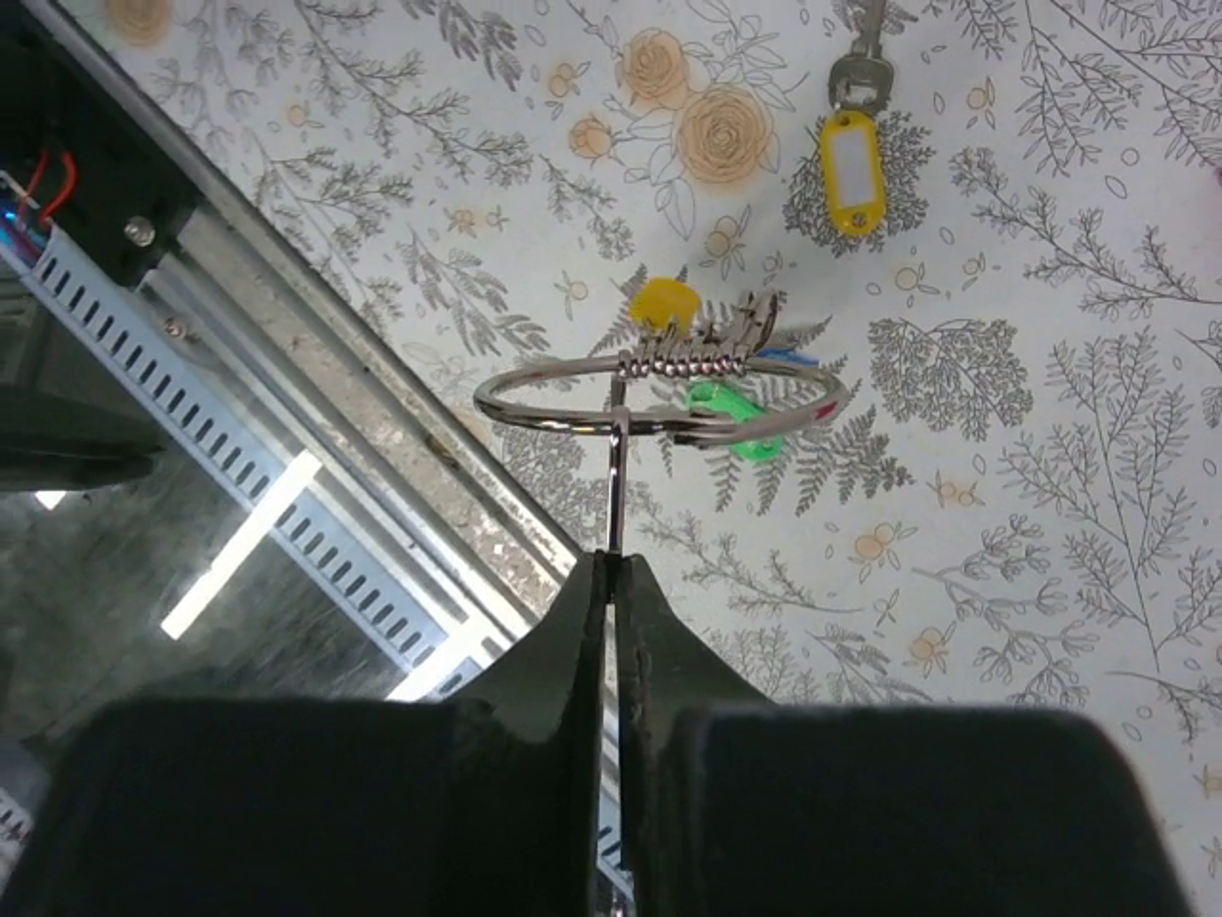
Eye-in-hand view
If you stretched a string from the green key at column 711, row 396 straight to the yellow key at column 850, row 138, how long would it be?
Around 12cm.
